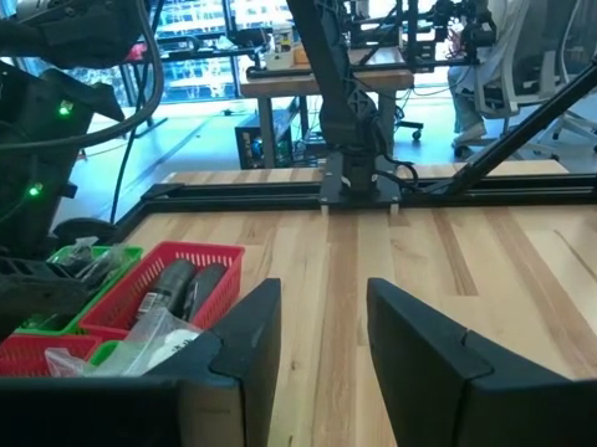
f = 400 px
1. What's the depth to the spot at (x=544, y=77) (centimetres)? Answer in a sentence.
Looking through the camera, the spot at (x=544, y=77) is about 243.8 centimetres away.
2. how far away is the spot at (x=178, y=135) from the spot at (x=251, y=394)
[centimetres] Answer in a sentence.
The vector from the spot at (x=251, y=394) to the spot at (x=178, y=135) has a length of 443.1 centimetres.
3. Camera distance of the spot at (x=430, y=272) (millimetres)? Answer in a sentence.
From where the picture was taken, the spot at (x=430, y=272) is about 483 millimetres away.
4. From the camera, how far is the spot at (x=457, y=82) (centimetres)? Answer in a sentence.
In this image, the depth of the spot at (x=457, y=82) is roughly 283.5 centimetres.
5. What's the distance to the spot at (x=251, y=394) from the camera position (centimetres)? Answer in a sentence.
The depth of the spot at (x=251, y=394) is 6.2 centimetres.
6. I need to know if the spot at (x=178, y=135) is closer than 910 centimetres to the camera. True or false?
true
